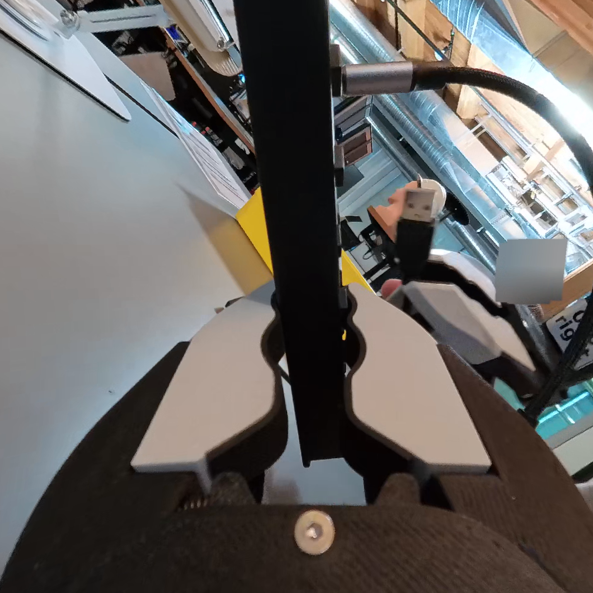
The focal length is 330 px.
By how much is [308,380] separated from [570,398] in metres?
6.039

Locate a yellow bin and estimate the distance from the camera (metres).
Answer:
(253, 226), 0.531 metres

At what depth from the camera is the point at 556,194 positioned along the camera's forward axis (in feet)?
13.197

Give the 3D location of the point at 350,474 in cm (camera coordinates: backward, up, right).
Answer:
(-28.4, -15.6, 4.8)

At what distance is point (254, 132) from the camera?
0.281 feet

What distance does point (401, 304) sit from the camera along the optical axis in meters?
0.158

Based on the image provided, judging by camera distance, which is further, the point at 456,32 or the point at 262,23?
the point at 456,32

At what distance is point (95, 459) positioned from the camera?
0.217 ft

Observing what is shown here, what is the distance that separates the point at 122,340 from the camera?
0.175 metres

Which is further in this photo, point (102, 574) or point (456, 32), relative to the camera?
point (456, 32)

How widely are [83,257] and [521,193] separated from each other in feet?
17.391

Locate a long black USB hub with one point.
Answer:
[284, 122]

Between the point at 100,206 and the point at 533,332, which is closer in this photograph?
the point at 533,332

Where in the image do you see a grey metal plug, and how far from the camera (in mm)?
[374,79], 99 mm

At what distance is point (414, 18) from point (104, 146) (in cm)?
564.5

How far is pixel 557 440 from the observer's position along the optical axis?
10.534 ft

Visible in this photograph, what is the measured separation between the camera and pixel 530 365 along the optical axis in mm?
168

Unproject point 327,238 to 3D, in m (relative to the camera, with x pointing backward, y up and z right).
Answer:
(-0.098, 0.017, 0.009)

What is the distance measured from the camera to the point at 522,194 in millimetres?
4292

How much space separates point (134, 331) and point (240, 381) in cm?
12.8
